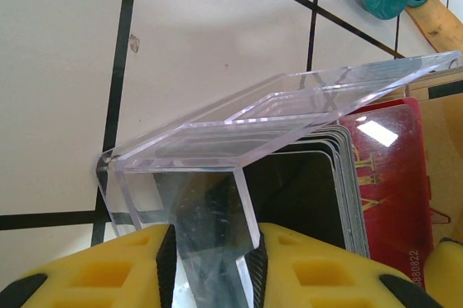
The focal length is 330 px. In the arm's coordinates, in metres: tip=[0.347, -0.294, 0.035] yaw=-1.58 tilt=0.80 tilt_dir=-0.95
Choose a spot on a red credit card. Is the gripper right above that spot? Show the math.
Red credit card: at (386, 132)
Where the gripper would land: (212, 238)
Error right in the picture: about 0.049 m
Error up in the picture: about 0.029 m
Picture right, in the arm's axes = (cos(yaw), sin(yaw)) = (cos(-1.58), sin(-1.58)) = (-0.009, -1.000)
Picture up, in the arm's axes = (-sin(yaw), cos(yaw)) = (1.000, -0.009)
Move = error right * picture right + error up * picture up = 0.049 * (-0.009, -1.000) + 0.029 * (1.000, -0.009) = (0.029, -0.049) m
Goal = tip + move = (0.347, -0.294) + (0.029, -0.049) = (0.376, -0.343) m
Distance to move = sqrt(0.029^2 + (-0.049)^2) = 0.057 m
Lined up (within 0.02 m)? 0.057 >= 0.02, so no
